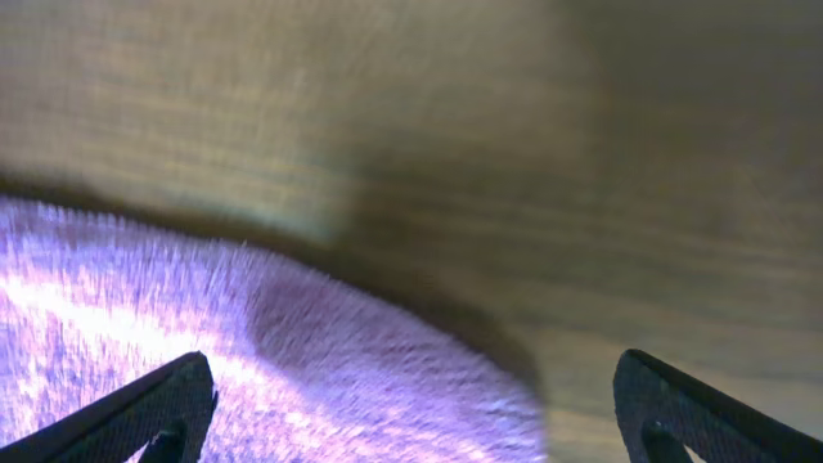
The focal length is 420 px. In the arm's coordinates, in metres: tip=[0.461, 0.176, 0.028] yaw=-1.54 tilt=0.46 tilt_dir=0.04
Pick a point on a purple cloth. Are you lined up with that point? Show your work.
Purple cloth: pixel (350, 385)
Where the gripper would land: (408, 342)
Offset right in the picture ~ -0.018 m
Offset up in the picture ~ -0.013 m
Picture right, in the arm's axes = (cos(yaw), sin(yaw)) = (cos(-1.54), sin(-1.54)) = (0.031, -1.000)
Picture up, in the arm's axes = (-sin(yaw), cos(yaw)) = (1.000, 0.031)
Move = offset right * picture right + offset up * picture up = -0.018 * (0.031, -1.000) + (-0.013) * (1.000, 0.031) = (-0.014, 0.018) m
Goal = tip + move = (0.461, 0.176) + (-0.014, 0.018) = (0.447, 0.194) m
Length of the move = sqrt((-0.014)**2 + 0.018**2) = 0.023 m
Lined up (within 0.02 m)? 0.023 >= 0.02, so no
